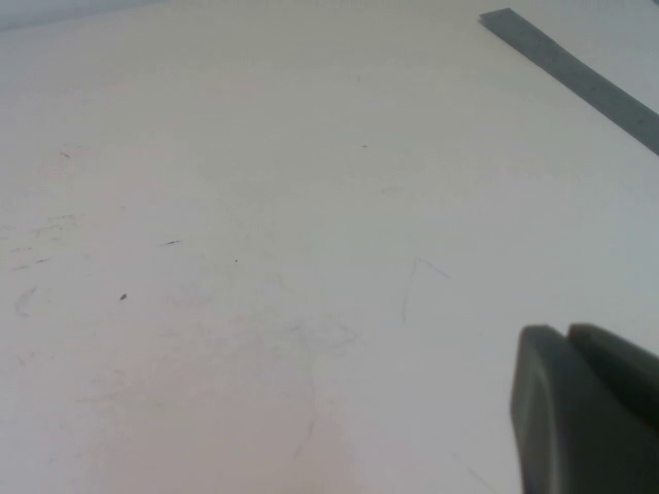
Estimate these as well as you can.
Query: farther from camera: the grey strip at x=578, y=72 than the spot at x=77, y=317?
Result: yes
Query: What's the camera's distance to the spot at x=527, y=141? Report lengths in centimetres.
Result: Somewhere near 41.6 cm.
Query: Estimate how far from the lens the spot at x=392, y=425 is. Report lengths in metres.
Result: It's roughly 0.273 m from the lens.
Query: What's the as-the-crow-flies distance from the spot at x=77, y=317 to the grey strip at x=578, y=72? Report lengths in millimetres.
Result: About 388 mm apart.
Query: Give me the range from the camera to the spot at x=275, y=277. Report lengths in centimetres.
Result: Somewhere near 34.9 cm.
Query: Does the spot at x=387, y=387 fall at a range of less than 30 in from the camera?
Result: yes
